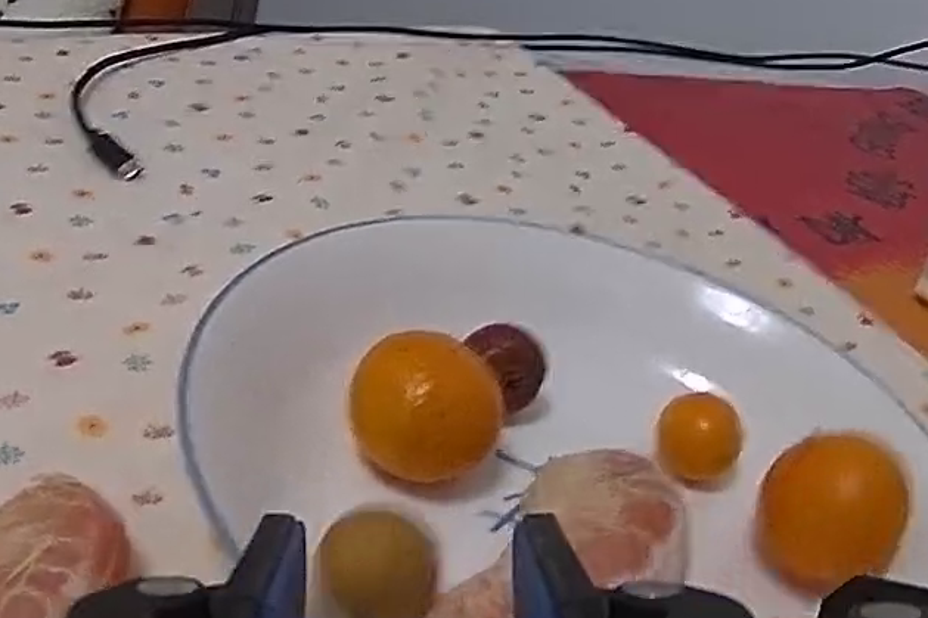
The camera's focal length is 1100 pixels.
Please check if the small orange fruit at pixel (x=428, y=410)'s width goes beyond 70 mm.
(1) Yes (2) No
(2) No

